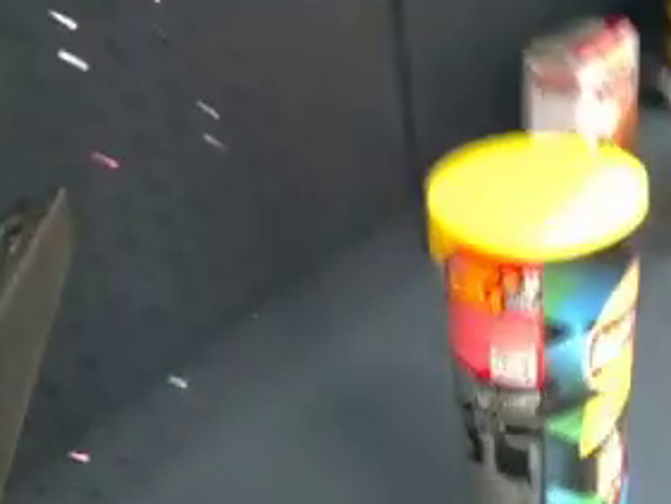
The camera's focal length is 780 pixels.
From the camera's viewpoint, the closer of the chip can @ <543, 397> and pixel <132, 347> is the chip can @ <543, 397>.
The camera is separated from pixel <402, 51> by 22 inches.
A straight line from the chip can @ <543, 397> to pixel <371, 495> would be 7 inches long.
